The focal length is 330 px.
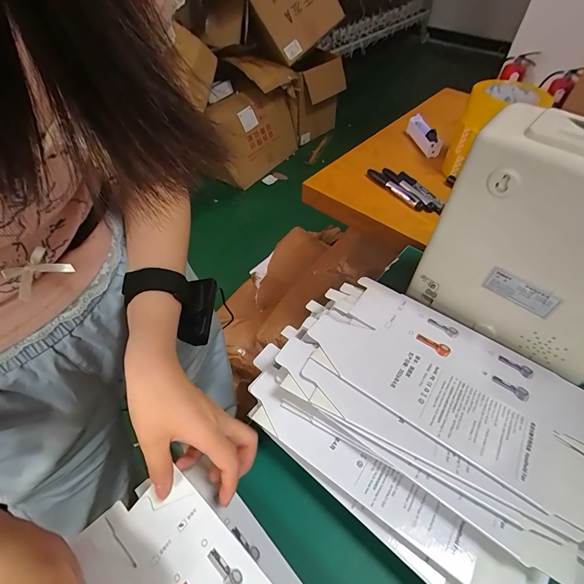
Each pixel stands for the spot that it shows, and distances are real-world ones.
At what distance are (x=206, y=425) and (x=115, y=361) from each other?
0.578ft

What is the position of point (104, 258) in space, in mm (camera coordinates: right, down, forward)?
(-186, -33, 328)

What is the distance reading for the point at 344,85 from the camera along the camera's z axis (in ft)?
6.453

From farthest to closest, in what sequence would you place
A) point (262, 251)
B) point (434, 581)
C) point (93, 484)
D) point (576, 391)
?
1. point (262, 251)
2. point (93, 484)
3. point (576, 391)
4. point (434, 581)

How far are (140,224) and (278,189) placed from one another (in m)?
1.653

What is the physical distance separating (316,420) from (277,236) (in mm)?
1574

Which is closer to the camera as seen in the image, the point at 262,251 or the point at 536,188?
the point at 536,188

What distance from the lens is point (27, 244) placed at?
0.858 feet

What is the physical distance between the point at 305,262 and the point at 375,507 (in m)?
1.087

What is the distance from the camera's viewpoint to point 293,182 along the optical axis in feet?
6.337

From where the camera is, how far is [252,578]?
0.242 meters

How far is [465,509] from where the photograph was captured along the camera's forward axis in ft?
0.778

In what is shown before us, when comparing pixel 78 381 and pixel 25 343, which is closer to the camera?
pixel 25 343

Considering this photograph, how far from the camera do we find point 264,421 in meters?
0.297

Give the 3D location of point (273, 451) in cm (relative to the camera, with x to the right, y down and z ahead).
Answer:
(-1.9, 16.1, 33.3)

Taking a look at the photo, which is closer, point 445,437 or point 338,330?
point 445,437

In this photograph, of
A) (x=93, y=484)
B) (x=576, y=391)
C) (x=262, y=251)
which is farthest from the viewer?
(x=262, y=251)

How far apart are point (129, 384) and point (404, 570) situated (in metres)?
0.274

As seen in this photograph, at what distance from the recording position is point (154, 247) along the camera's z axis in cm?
34.2

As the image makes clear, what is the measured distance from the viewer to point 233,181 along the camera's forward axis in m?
1.873

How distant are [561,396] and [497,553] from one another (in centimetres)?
14.4

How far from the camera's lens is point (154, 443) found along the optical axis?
0.820ft

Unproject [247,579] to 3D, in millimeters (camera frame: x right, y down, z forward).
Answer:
(-33, 210, 242)
